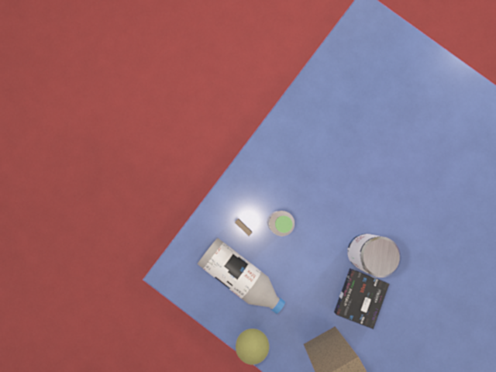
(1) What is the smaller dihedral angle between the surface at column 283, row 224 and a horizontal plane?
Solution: ~0°.
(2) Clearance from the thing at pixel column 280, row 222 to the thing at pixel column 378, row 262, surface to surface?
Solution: ~13 cm.
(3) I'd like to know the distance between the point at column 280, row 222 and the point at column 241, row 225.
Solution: ~9 cm.
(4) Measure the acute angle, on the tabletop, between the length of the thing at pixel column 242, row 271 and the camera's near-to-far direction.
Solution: ~52°.
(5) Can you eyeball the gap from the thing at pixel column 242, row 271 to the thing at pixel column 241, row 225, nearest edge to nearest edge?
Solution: ~4 cm.
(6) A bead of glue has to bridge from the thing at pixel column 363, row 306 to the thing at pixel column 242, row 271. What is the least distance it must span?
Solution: ~11 cm.
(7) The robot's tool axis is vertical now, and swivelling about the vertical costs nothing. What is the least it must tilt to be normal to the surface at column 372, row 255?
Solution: ~0°.
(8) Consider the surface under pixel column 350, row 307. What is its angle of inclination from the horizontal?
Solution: ~0°.
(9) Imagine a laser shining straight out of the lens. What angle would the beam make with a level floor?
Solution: ~86°.
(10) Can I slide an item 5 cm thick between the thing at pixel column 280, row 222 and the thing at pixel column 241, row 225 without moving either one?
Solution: No.
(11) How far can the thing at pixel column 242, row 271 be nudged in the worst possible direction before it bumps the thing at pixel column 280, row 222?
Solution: ~8 cm.
